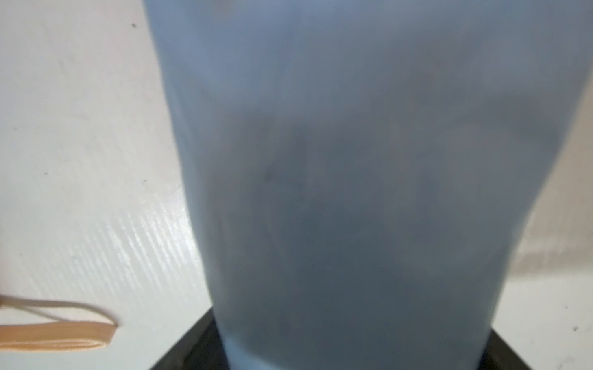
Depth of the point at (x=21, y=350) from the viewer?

15.3 centimeters

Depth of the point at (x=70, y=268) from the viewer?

13.2 centimeters

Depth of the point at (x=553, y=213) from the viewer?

8.1 centimeters

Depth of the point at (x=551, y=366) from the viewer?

11.3 centimeters

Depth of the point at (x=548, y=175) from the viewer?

7.6 centimeters

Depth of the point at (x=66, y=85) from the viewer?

9.2 centimeters

